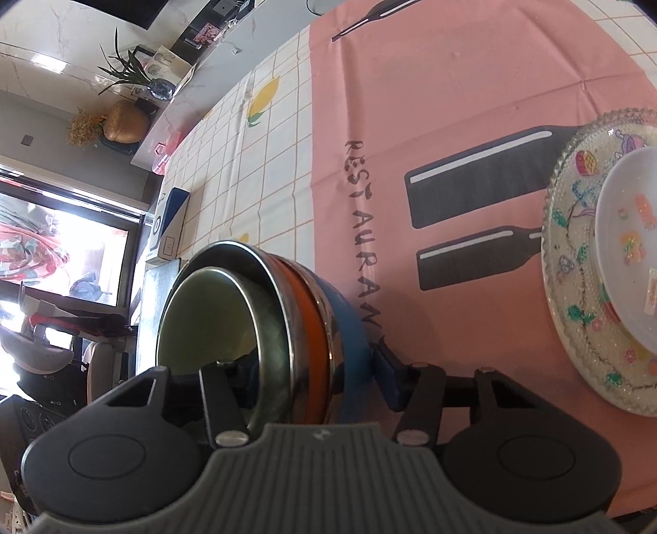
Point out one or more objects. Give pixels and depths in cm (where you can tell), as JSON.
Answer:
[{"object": "pink mat", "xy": [452, 103], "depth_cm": 17.2}, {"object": "glass plate", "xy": [575, 255]}, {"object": "white plate", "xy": [628, 230]}]

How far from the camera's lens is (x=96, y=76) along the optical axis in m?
1.222

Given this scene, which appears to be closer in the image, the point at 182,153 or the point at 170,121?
the point at 182,153

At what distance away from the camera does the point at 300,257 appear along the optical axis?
237mm

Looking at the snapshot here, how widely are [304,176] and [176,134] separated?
1763 mm

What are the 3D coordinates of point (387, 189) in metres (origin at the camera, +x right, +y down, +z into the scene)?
(0.042, -0.058, 0.195)

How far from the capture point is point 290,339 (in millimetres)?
101

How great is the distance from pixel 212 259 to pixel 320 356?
76 mm

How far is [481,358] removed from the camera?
13.5cm

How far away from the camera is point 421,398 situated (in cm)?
7.4

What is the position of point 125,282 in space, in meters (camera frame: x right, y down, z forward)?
(-1.549, 0.042, 2.044)

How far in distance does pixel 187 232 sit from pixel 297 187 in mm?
229

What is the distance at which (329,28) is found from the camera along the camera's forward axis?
296 mm

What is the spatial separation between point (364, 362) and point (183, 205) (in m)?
0.411

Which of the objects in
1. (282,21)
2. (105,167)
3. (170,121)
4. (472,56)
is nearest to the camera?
(472,56)

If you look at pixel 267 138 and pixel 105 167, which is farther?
pixel 105 167

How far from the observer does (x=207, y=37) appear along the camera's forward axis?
1227 mm

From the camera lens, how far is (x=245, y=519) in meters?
0.035
